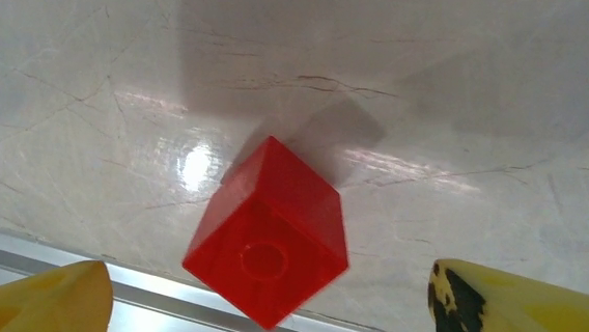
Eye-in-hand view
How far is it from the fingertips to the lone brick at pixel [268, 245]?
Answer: 0.011 meters
